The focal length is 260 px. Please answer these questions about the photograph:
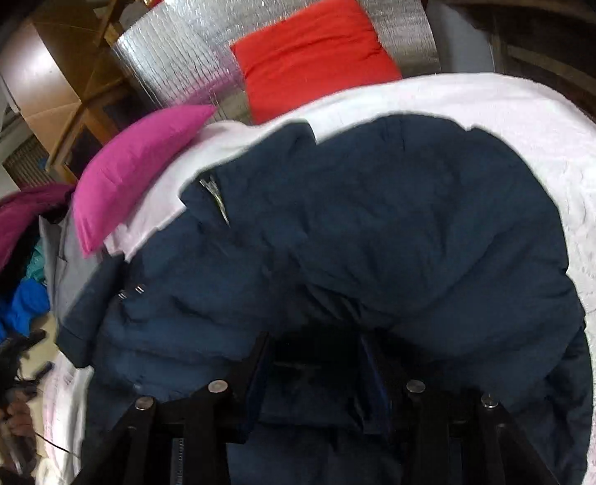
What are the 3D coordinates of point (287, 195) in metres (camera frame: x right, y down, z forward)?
(-0.010, -0.042, 0.224)

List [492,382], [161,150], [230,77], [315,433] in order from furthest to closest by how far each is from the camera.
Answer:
1. [230,77]
2. [161,150]
3. [315,433]
4. [492,382]

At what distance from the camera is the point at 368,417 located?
9.0 cm

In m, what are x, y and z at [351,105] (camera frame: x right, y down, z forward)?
(0.090, -0.247, 0.400)

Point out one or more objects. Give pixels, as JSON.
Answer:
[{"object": "jacket", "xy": [390, 236]}]

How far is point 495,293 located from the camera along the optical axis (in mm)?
86

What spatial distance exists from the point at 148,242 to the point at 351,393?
35.8cm

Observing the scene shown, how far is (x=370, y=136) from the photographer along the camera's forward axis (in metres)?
0.205

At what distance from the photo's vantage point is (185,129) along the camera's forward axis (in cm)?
42.9

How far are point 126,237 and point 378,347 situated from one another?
62.0cm

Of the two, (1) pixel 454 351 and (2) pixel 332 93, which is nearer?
(1) pixel 454 351

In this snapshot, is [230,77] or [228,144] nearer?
[228,144]

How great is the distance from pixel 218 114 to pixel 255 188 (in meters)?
0.776

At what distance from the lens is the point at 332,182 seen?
20.1cm

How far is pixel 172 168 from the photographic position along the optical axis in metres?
0.475

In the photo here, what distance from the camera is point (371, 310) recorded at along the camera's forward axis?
113 mm

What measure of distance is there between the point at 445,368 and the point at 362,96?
0.464 m

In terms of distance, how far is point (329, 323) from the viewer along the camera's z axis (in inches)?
4.55
